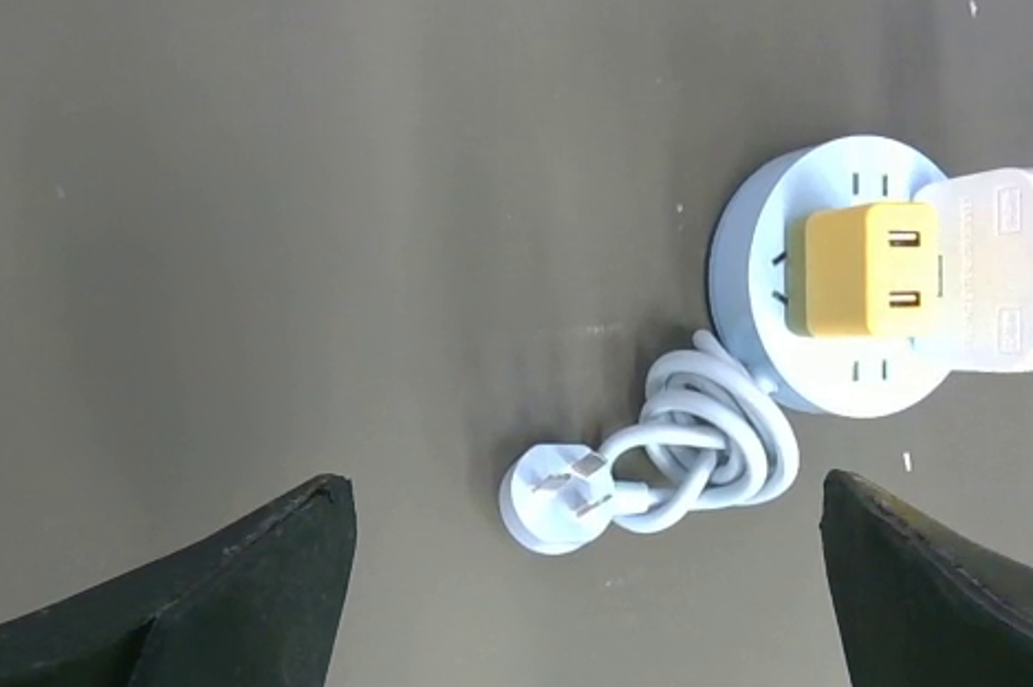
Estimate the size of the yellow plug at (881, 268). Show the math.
Actual size ≈ 4.9 cm
Opposite edges: (787, 268), (939, 268)
Apparent size = 939 - 787 = 152 px
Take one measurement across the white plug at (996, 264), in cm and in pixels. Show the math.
Actual size ≈ 6.3 cm
Opposite edges: (996, 170), (996, 371)
Apparent size = 371 - 170 = 201 px
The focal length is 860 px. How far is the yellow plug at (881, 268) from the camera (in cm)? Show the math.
Distance = focal length * actual size / apparent size = 860 * 4.9 / 152 = 27.7 cm
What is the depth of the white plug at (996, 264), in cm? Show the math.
Distance = focal length * actual size / apparent size = 860 * 6.3 / 201 = 27.0 cm
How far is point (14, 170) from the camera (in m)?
0.245
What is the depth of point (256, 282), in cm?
26.8
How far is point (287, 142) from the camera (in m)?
0.268
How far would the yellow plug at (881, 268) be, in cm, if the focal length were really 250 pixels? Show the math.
Distance = focal length * actual size / apparent size = 250 * 4.9 / 152 = 8.1 cm
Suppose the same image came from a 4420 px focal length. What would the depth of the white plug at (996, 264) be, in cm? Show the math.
Distance = focal length * actual size / apparent size = 4420 * 6.3 / 201 = 138.5 cm
